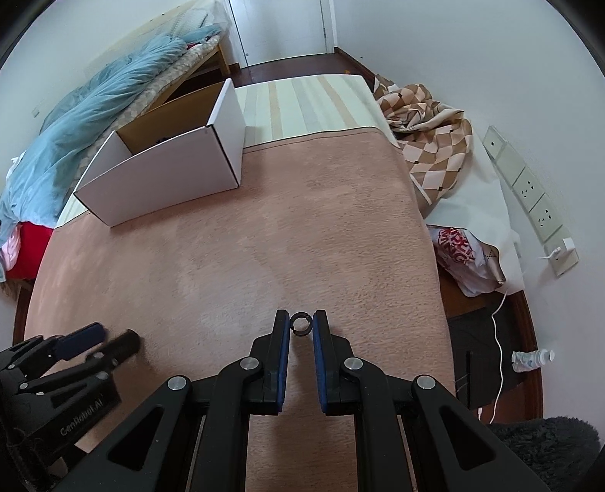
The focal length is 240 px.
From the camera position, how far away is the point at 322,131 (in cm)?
23.7

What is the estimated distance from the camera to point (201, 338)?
14.0cm

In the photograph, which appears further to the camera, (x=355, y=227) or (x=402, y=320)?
(x=355, y=227)

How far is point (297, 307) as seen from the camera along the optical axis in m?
0.145

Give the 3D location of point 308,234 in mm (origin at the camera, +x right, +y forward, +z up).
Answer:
(4, 171, 8)

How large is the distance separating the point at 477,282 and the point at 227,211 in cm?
58.1

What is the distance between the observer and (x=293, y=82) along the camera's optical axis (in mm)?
332

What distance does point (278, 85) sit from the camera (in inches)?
13.13

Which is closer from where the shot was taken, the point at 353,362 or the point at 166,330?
the point at 353,362

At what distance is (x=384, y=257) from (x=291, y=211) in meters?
0.078

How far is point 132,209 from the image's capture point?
0.198 m

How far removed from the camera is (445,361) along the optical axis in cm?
11.4

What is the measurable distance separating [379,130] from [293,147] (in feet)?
0.325

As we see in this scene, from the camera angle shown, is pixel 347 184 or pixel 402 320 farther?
pixel 347 184

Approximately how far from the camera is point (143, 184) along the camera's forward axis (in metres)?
0.176

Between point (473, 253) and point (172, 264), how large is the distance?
1.750ft

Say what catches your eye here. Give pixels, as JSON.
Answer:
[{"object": "dark ring", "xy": [301, 324]}]

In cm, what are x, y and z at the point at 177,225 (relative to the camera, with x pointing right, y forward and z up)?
(-11.4, 19.5, 2.0)
